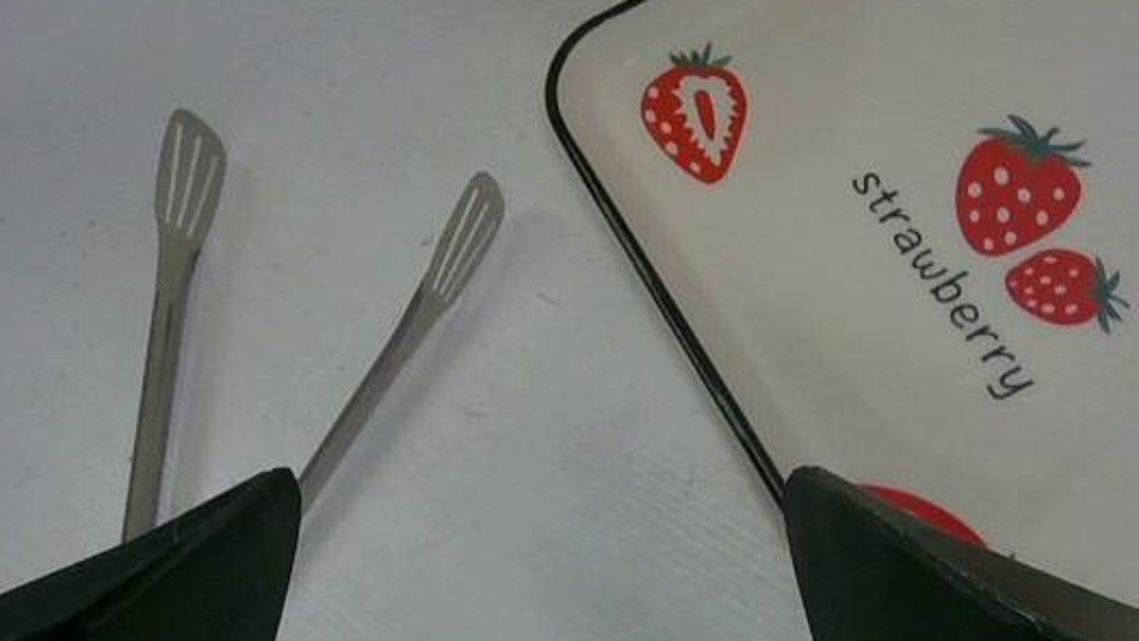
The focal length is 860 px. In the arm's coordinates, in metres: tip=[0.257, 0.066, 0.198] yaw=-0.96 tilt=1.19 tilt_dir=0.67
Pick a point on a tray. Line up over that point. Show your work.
Tray: at (901, 148)
Spot straight below the gripper: (620, 562)
Gap right in the picture ≈ 0.123 m
Gap up in the picture ≈ 0.169 m
Picture right, in the arm's axes = (cos(yaw), sin(yaw)) = (cos(-0.96), sin(-0.96)) = (0.574, -0.819)
Picture up, in the arm's axes = (-sin(yaw), cos(yaw)) = (0.819, 0.574)
Move = gap right × picture right + gap up × picture up = 0.123 × (0.574, -0.819) + 0.169 × (0.819, 0.574) = (0.209, -0.004) m
Target = tip + move = (0.257, 0.066) + (0.209, -0.004) = (0.466, 0.062) m
Distance to move = √(0.209² + (-0.004)²) = 0.209 m
Lined up already (within 0.02 m)? 0.209 ≥ 0.02, so no
